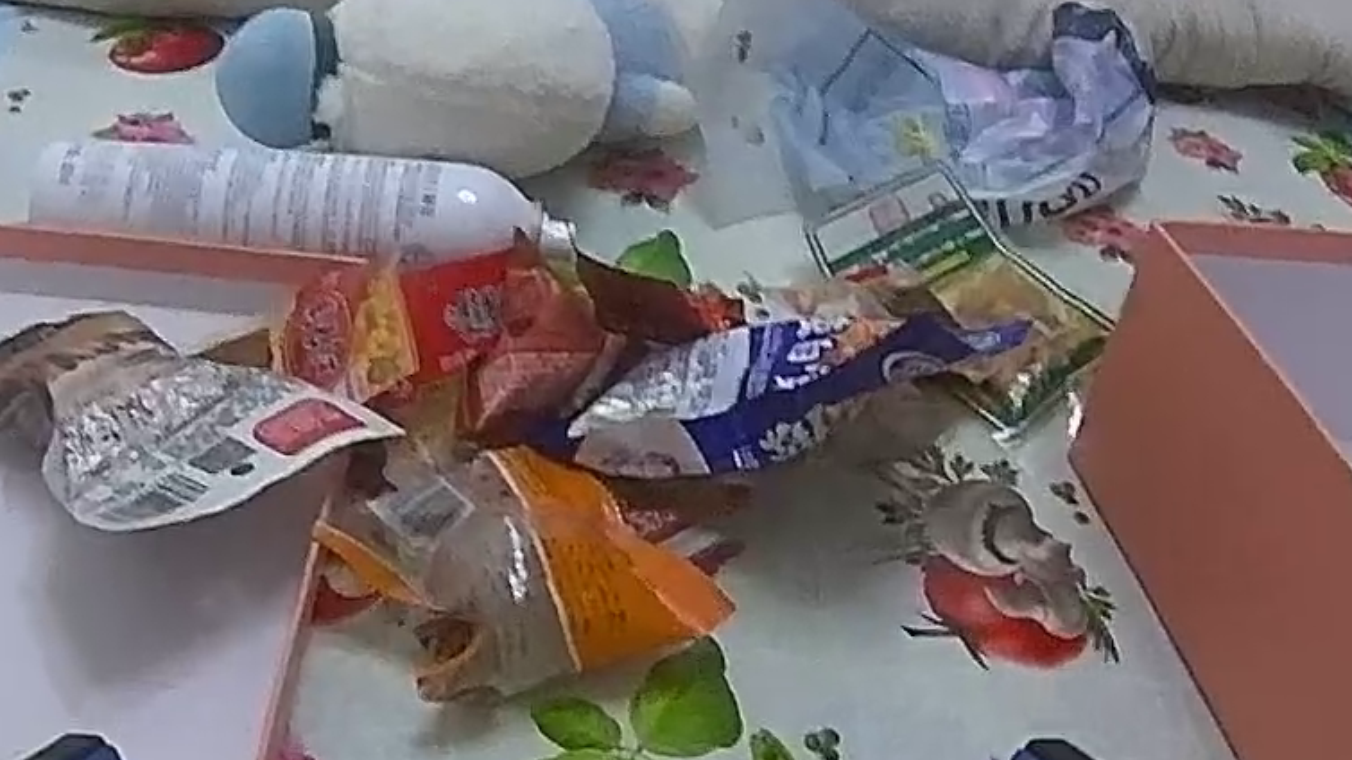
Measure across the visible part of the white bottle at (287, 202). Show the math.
True size ≈ 23.3 cm
Opposite edges: (33, 184), (564, 223)
Size in pixels = √((564 - 33)² + (223 - 184)²) = 532 px
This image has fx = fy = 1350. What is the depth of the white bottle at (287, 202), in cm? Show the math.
Depth = focal length · true size / size in pixels = 1350 · 23.3 / 532 = 59.1 cm
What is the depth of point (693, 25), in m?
0.65
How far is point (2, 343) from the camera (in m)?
0.49
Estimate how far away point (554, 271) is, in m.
0.57
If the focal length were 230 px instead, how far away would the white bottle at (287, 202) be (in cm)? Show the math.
Depth = focal length · true size / size in pixels = 230 · 23.3 / 532 = 10.1 cm
